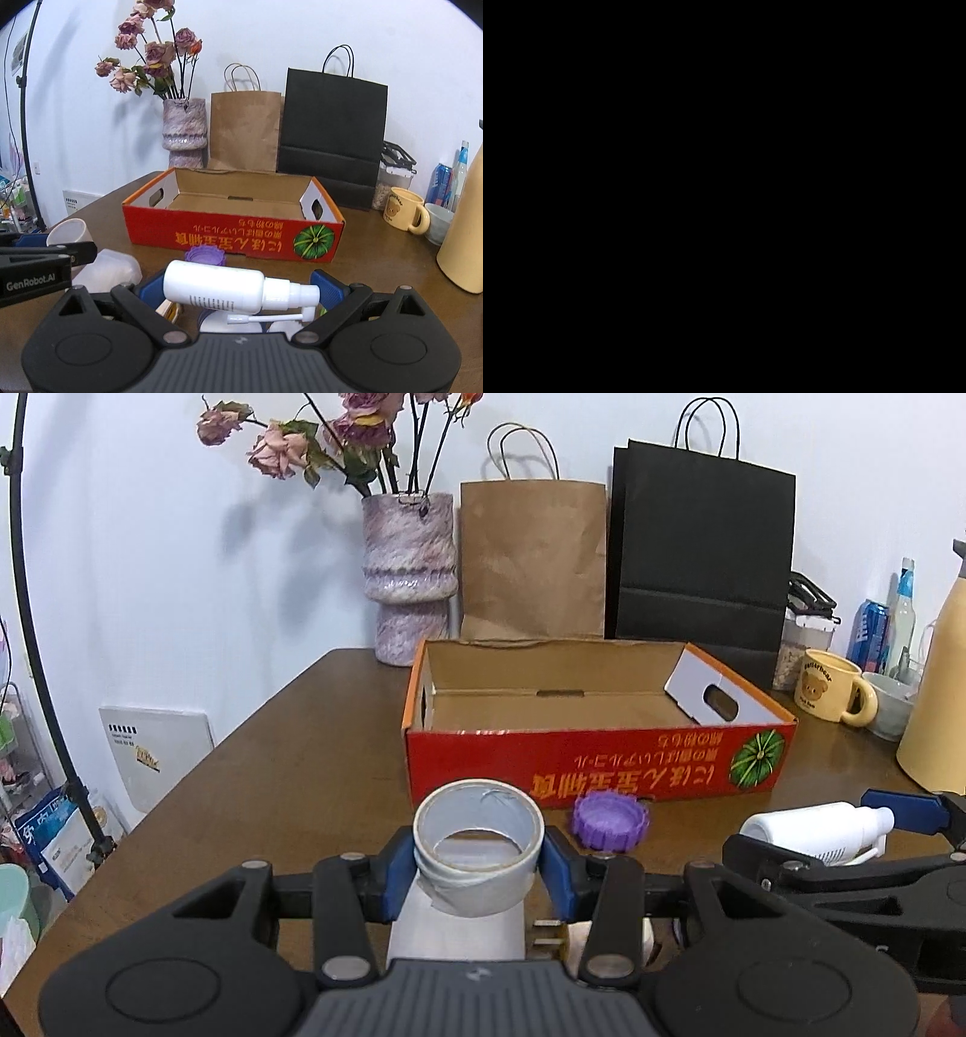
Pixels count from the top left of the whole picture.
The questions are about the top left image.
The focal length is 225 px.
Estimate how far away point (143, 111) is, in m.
0.698
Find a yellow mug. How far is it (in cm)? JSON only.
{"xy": [404, 209], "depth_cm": 41.4}
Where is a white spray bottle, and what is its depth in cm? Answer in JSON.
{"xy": [218, 289], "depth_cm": 11.4}
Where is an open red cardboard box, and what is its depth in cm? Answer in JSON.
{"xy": [211, 227], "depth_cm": 30.8}
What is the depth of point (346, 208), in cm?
52.8
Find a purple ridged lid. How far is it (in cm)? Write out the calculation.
Pixel: (205, 254)
Endpoints: (185, 252), (225, 256)
Size in pixels = sqrt((225 - 185)**2 + (256 - 252)**2) = 40 px
Real size ~ 5.6 cm
Distance = focal length * real size / size in pixels = 225 * 5.6 / 40 = 31.5 cm
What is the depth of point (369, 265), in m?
0.318
